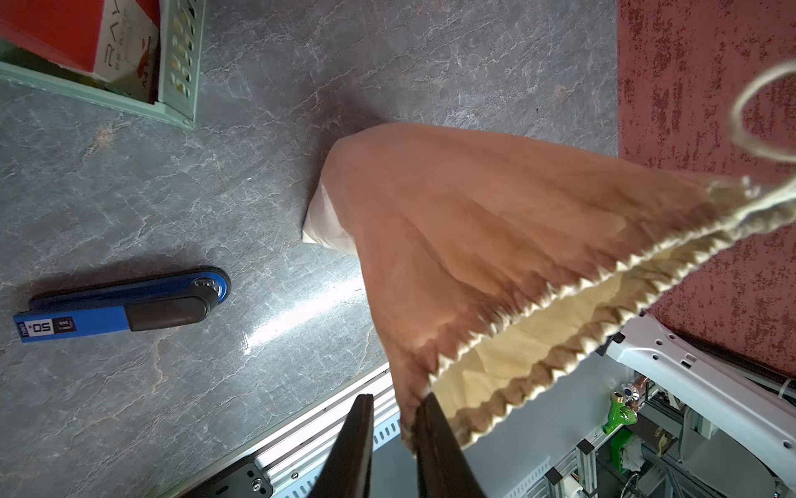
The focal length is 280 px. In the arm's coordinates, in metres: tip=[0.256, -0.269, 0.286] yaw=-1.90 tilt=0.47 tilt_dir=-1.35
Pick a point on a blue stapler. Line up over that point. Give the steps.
Blue stapler: at (125, 303)
Where the gripper would land: (395, 405)
Gap right in the image ≈ -0.160 m
Gap up in the image ≈ -0.029 m (as if seen from straight overhead; perspective puts the point's pixel above the landing spot)
Image right, in the arm's axes = (cos(yaw), sin(yaw)) = (cos(-1.90), sin(-1.90)) = (-0.323, -0.946)
Image up, in the arm's axes = (-sin(yaw), cos(yaw)) = (0.946, -0.323)
Move = gap right × image right + gap up × image up = -0.160 × (-0.323, -0.946) + (-0.029) × (0.946, -0.323) = (0.024, 0.161) m
Target = tip + move = (0.256, -0.269) + (0.024, 0.161) = (0.280, -0.108) m
Length of the move = √(0.024² + 0.161²) = 0.163 m
Already lined up (within 0.02 m)? 0.163 ≥ 0.02, so no
